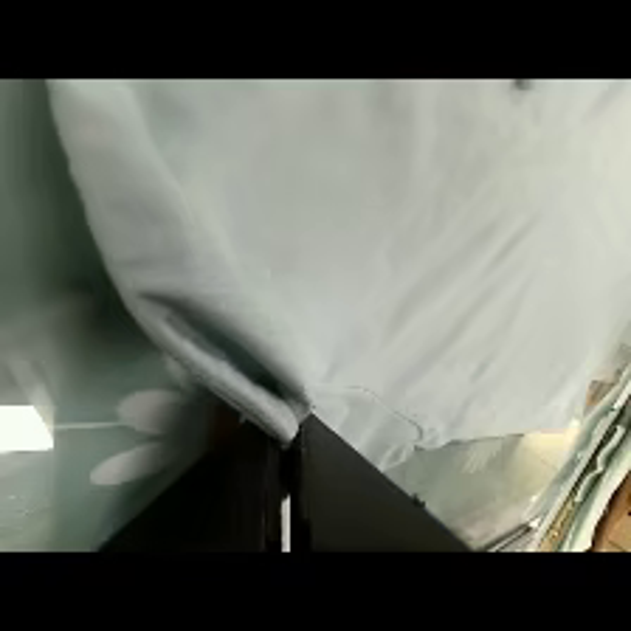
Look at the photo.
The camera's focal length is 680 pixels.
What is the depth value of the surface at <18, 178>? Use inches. Maybe 5.2 in.
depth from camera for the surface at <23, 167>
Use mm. 132 mm.
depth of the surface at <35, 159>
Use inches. Around 5.2 in.
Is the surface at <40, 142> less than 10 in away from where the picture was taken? Yep.
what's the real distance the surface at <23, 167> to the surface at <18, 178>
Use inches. About 0.1 in.
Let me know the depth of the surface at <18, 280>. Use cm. Depth: 14.2 cm.
